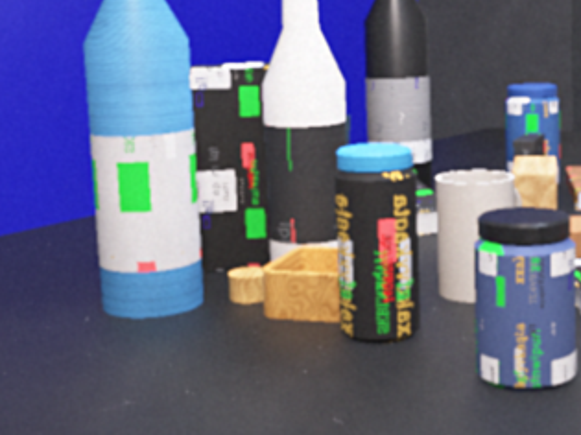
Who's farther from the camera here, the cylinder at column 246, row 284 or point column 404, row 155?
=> cylinder at column 246, row 284
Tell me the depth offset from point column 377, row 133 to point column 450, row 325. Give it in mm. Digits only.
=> -596
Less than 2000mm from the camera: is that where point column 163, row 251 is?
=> yes
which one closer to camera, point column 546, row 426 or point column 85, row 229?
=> point column 546, row 426
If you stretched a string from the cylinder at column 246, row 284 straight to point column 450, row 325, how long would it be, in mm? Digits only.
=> 194
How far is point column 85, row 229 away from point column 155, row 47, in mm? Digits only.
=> 471
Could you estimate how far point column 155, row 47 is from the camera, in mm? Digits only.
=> 889
